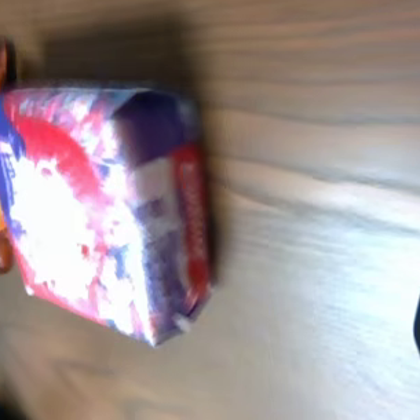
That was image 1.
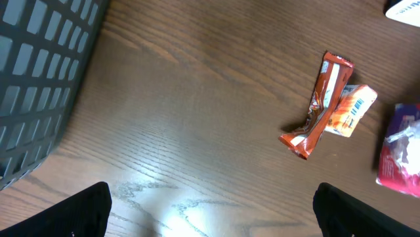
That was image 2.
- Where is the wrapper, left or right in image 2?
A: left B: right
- B
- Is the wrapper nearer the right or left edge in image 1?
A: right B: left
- B
